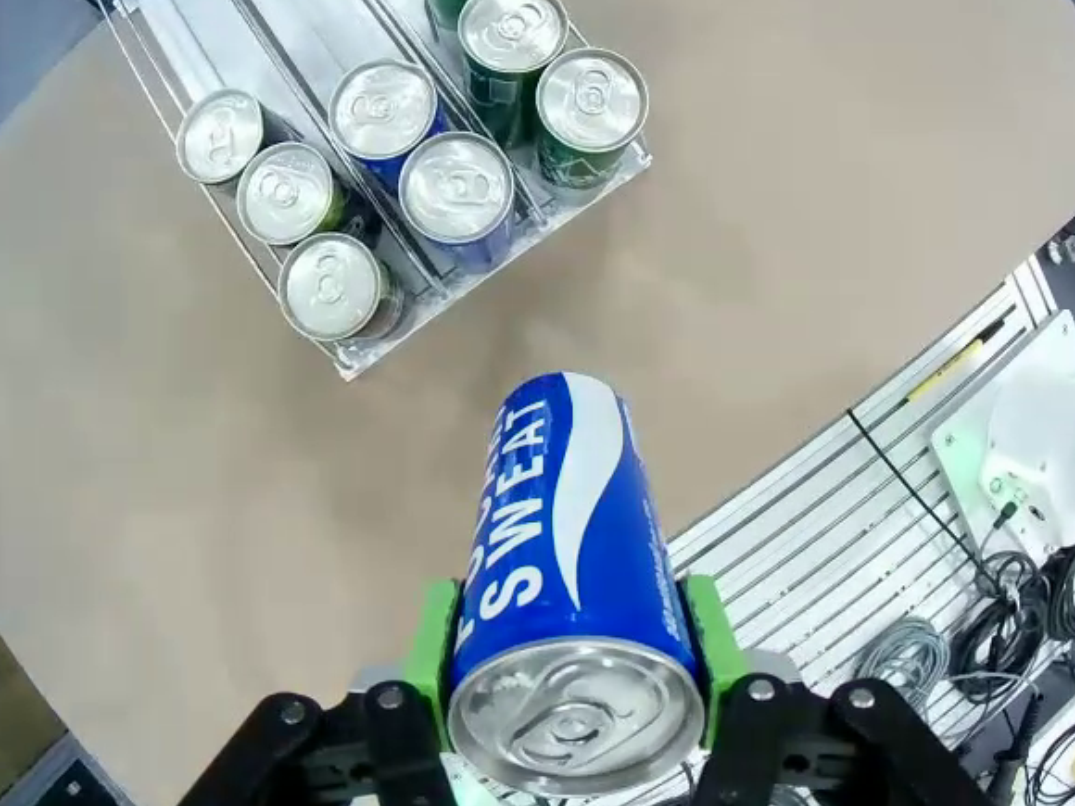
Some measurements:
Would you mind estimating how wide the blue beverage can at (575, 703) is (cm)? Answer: 4.3 centimeters.
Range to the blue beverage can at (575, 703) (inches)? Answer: 4.5 inches.
